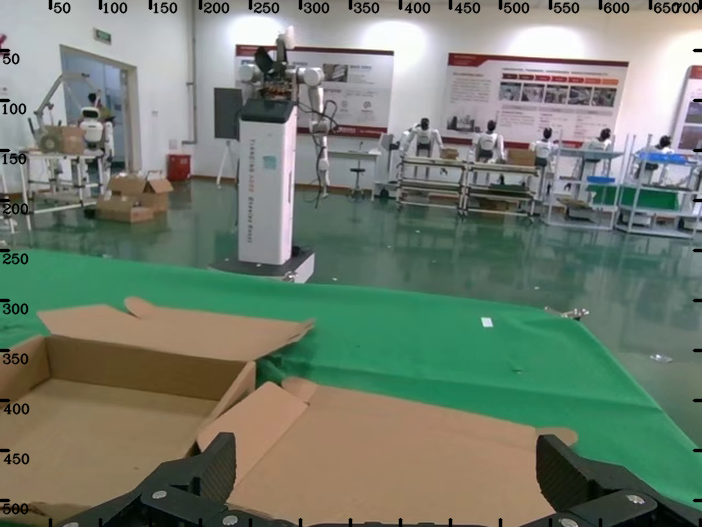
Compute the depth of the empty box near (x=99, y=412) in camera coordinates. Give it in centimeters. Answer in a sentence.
I'd estimate 44 centimetres.
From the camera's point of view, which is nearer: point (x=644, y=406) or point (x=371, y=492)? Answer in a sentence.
I'd say point (x=371, y=492).
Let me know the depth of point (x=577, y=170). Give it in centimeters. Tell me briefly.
574 centimetres, roughly.
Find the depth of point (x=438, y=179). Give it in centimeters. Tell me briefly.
605 centimetres.
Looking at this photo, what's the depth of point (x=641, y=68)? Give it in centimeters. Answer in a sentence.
I'd say 568 centimetres.
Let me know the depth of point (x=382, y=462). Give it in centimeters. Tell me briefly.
About 39 centimetres from the camera.
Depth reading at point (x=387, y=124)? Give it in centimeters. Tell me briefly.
Around 636 centimetres.
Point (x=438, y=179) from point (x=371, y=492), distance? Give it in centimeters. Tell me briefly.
About 599 centimetres, straight-line.
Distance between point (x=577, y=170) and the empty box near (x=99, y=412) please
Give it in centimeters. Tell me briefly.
~640 centimetres
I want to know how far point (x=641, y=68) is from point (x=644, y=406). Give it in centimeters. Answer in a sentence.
My estimate is 685 centimetres.
